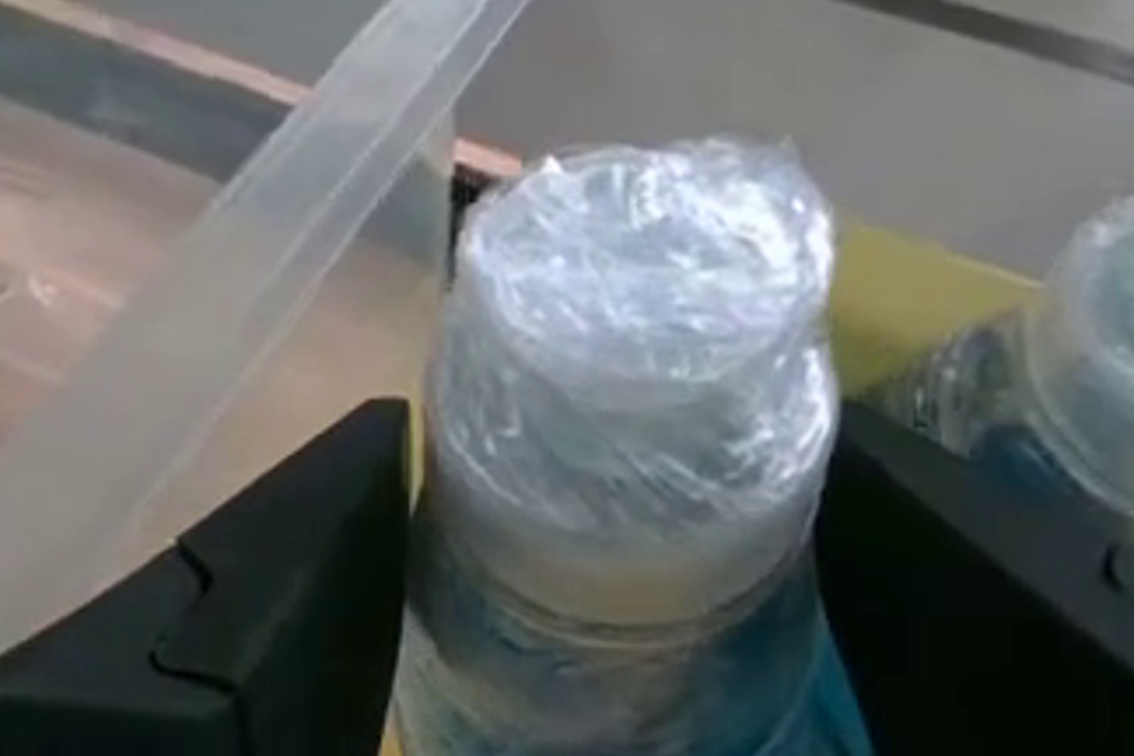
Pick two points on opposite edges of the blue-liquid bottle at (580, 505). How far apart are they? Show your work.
Physical size: about 3.1 cm
Endpoints: (426, 490), (809, 528)
Size in pixels = sqrt((809 - 426)^2 + (528 - 490)^2) = 385 px
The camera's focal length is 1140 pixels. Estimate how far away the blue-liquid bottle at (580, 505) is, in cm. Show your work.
Depth = focal length * physical size / size in pixels = 1140 * 3.1 / 385 = 9.2 cm
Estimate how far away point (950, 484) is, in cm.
8.4
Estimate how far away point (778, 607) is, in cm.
9.5
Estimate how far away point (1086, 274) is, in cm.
9.6
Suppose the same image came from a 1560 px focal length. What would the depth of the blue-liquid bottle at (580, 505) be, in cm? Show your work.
Depth = focal length * physical size / size in pixels = 1560 * 3.1 / 385 = 12.6 cm
